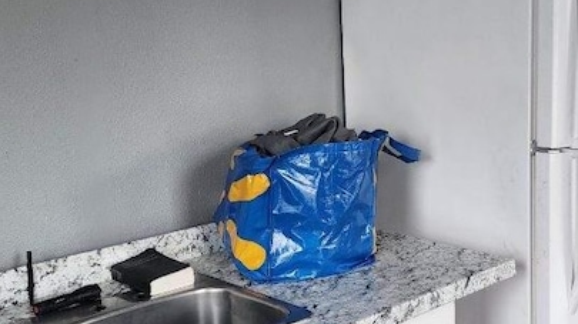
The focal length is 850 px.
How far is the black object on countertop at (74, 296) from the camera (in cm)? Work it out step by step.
Edge pixels: (26, 290), (101, 290)
True size ≈ 15.7 cm
Apparent size = 101 - 26 = 75 px
Depth = focal length * true size / apparent size = 850 * 15.7 / 75 = 177.9 cm
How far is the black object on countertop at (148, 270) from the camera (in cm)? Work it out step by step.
Edge pixels: (117, 283), (187, 264)
True size ≈ 16.1 cm
Apparent size = sqrt((187 - 117)^2 + (283 - 264)^2) = 73 px
Depth = focal length * true size / apparent size = 850 * 16.1 / 73 = 187.5 cm
